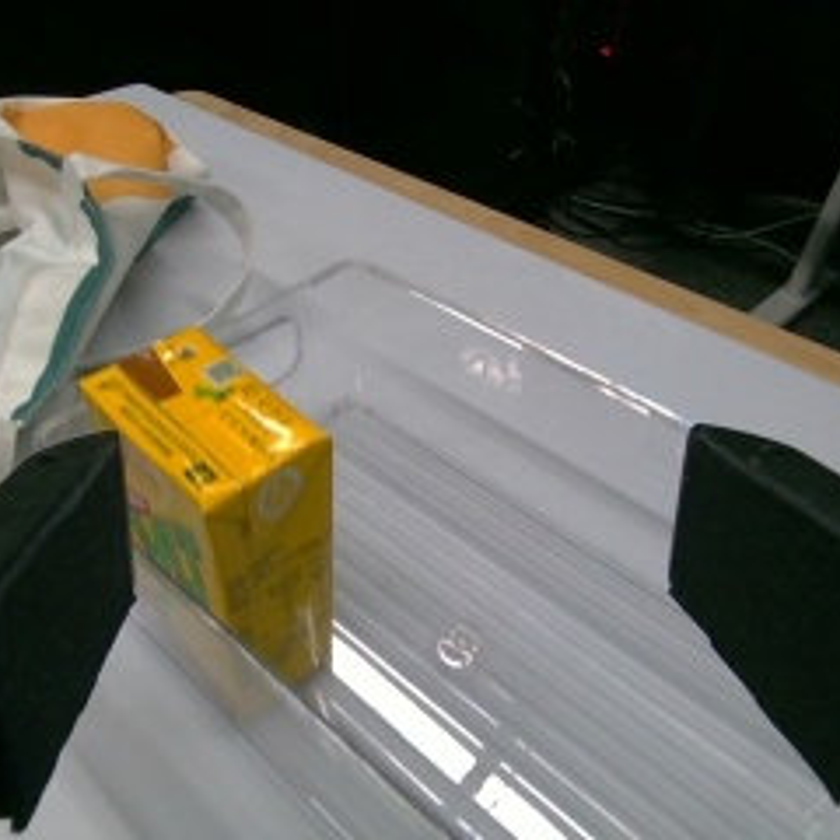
<question>At which pixel can you see any box, and how far away, in meters?</question>
<answer>(222, 488), 0.183m</answer>
<question>Where in the image can you see the tray?</question>
<answer>(509, 526)</answer>
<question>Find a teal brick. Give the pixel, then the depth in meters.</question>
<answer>There isn't a teal brick in this view.</answer>
